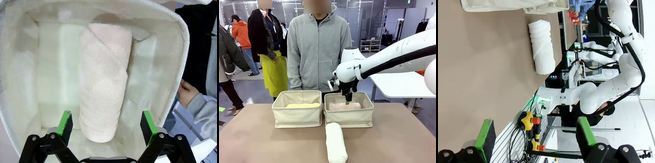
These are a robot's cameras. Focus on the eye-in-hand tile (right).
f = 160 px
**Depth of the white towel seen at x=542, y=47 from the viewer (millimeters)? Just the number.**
593

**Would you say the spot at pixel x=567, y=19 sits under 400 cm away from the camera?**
Yes

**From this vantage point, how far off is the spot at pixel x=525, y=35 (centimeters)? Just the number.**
57.0

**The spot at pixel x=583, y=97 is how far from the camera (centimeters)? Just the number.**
98.8

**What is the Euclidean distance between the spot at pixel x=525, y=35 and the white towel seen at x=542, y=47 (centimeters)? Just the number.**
7.6

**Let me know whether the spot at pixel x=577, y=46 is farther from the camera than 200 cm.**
Yes

